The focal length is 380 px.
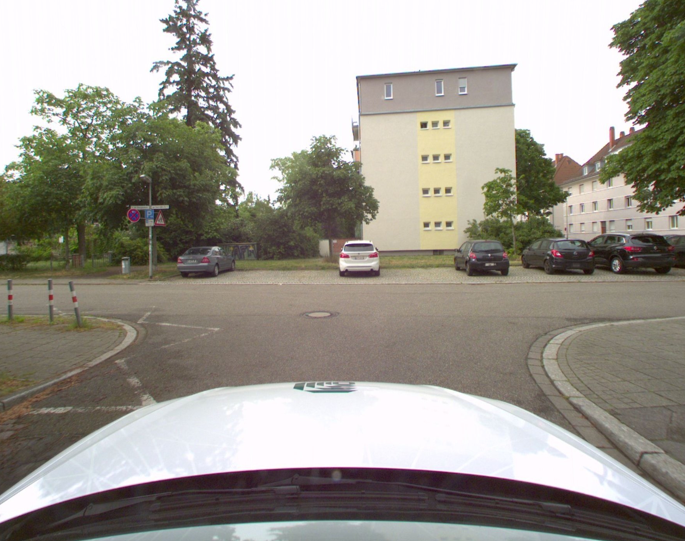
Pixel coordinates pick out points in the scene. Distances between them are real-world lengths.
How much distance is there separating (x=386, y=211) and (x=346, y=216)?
9.87 m

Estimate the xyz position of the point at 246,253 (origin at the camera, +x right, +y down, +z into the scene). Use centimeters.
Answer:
(-782, -136, 3013)

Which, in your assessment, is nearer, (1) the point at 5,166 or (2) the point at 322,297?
(2) the point at 322,297

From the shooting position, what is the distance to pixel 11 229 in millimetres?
18442

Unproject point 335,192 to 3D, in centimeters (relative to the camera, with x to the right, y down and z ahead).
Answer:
(-46, -446, 2148)

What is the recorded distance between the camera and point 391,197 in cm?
3152

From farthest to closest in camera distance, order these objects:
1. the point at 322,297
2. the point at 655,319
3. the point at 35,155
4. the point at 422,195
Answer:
the point at 422,195 → the point at 35,155 → the point at 322,297 → the point at 655,319

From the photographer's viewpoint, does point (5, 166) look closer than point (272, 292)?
No

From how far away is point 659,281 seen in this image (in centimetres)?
1276

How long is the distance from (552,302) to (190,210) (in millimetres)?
16750

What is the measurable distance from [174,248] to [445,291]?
2434 cm

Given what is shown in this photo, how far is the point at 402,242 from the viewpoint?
31.8 meters

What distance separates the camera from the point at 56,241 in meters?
34.9

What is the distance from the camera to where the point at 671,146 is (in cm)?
1847

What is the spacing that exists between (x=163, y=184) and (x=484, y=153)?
80.5ft

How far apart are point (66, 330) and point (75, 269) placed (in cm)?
1907

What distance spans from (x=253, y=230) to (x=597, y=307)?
28.4 meters

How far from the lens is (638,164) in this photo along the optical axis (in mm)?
19045

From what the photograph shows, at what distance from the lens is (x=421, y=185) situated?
3126 cm

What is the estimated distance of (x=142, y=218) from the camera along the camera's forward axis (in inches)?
684

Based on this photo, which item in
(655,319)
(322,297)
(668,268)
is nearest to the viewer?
(655,319)

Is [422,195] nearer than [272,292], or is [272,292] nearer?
[272,292]

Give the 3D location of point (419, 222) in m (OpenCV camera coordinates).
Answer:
(6.33, -4.04, 31.50)
